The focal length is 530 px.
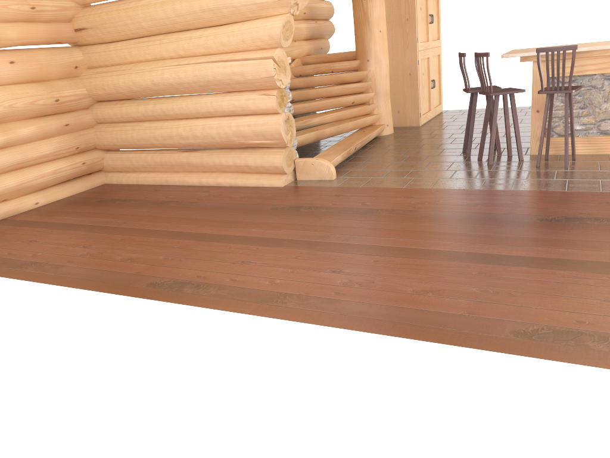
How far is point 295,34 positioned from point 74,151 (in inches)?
161

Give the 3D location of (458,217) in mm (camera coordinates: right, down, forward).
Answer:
(1393, -100, 4777)

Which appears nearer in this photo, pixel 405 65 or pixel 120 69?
pixel 120 69

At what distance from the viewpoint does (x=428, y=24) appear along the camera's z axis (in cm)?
986

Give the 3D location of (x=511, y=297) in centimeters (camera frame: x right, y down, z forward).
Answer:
(128, 43, 328)

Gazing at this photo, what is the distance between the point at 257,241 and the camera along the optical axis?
4.75m

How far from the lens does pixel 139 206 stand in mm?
6429

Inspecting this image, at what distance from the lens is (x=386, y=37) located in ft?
29.4

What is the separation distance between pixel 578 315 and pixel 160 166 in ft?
19.2

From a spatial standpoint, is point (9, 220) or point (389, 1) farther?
point (389, 1)

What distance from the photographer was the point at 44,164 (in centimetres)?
709

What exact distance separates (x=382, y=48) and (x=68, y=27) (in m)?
4.86

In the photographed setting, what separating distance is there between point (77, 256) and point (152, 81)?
9.47 feet

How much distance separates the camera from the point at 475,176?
604 cm

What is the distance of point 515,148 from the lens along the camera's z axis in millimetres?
7199

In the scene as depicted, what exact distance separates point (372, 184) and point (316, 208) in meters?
0.99

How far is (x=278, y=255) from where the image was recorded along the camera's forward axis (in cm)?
438

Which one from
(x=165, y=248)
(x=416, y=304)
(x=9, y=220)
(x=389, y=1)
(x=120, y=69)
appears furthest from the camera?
(x=389, y=1)

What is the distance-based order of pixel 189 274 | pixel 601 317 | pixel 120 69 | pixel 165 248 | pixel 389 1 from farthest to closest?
1. pixel 389 1
2. pixel 120 69
3. pixel 165 248
4. pixel 189 274
5. pixel 601 317

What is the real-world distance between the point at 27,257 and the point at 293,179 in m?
3.21

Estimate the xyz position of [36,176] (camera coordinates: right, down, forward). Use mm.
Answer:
(-3510, -688, 6893)

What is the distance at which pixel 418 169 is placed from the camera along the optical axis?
667 cm

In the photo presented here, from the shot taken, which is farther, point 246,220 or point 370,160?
point 370,160
